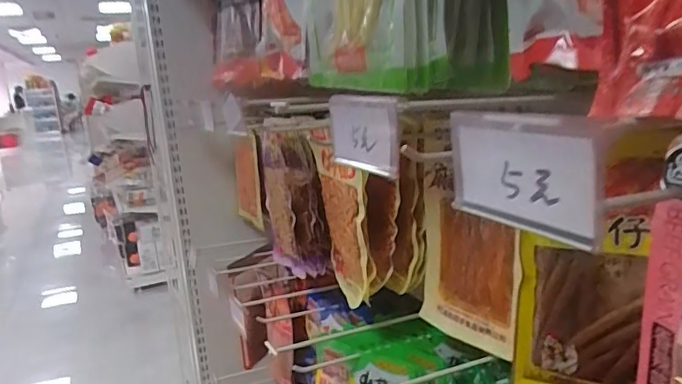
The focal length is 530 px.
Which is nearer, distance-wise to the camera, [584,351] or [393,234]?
[584,351]

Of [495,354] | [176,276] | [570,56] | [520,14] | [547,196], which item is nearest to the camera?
[547,196]

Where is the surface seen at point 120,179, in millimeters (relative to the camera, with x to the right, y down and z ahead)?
(-1096, -60, 2606)

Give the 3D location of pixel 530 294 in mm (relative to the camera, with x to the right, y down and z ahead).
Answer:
(178, 96, 495)

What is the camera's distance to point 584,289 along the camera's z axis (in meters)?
0.45

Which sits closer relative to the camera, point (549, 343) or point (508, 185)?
point (508, 185)

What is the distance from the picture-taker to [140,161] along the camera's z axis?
2.77 m

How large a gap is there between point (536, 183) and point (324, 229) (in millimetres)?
646

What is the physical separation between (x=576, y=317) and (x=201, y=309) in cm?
100.0

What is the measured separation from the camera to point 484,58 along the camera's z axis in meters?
0.47

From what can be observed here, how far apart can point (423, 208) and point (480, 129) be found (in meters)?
0.48

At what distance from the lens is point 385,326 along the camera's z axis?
0.74 metres

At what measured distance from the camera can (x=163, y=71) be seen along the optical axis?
107.4 centimetres

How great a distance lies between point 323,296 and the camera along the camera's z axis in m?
0.90

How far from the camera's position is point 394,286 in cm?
72.9

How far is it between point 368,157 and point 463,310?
0.36 metres

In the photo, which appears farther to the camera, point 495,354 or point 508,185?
point 495,354

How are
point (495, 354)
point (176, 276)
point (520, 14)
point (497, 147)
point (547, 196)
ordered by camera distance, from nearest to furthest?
1. point (547, 196)
2. point (497, 147)
3. point (520, 14)
4. point (495, 354)
5. point (176, 276)

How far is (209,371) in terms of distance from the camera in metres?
1.31

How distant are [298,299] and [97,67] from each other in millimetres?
1584

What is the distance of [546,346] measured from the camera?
18.89 inches

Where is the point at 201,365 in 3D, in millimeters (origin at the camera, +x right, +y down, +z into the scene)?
(-354, 441, 1337)

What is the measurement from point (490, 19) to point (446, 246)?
315mm
